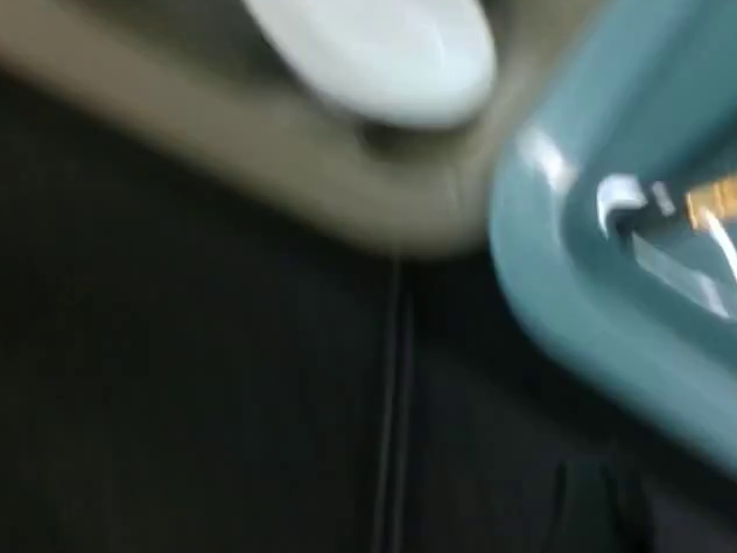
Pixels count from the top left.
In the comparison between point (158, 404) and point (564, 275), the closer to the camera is point (564, 275).
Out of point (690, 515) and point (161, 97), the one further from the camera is point (690, 515).
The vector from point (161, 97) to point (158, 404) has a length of 11.1 centimetres.
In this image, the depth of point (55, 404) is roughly 30.3 centimetres.
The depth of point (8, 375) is 30.3 centimetres.
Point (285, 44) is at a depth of 23.0 centimetres.
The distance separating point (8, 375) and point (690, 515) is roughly 19.6 centimetres.
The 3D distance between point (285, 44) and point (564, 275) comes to 7.9 centimetres.
